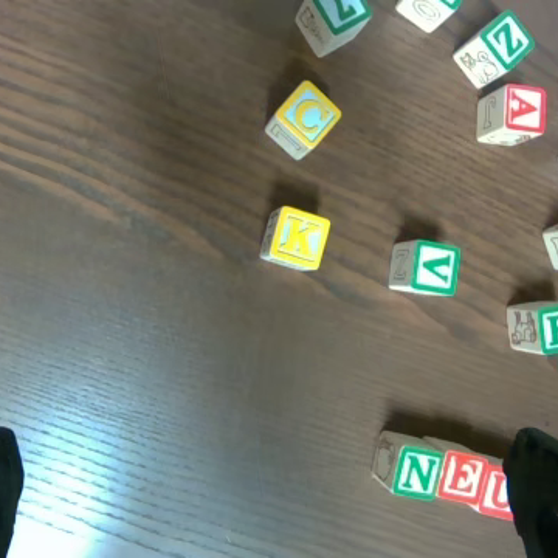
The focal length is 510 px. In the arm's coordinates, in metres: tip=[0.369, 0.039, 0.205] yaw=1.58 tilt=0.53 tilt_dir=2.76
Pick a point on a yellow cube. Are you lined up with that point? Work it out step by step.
Yellow cube: pixel (295, 237)
Spot straight below the gripper: (180, 346)
Offset right in the image ≈ 0.062 m
Offset up in the image ≈ 0.064 m
Image right, in the arm's axes = (cos(yaw), sin(yaw)) = (cos(1.58), sin(1.58)) = (-0.009, 1.000)
Image up, in the arm's axes = (-sin(yaw), cos(yaw)) = (-1.000, -0.009)
Move = offset right × image right + offset up × image up = 0.062 × (-0.009, 1.000) + 0.064 × (-1.000, -0.009) = (-0.065, 0.061) m
Goal = tip + move = (0.369, 0.039) + (-0.065, 0.061) = (0.304, 0.100) m
Length of the move = √((-0.065)² + 0.061²) = 0.089 m
Lined up (within 0.02 m)? 0.089 ≥ 0.02, so no
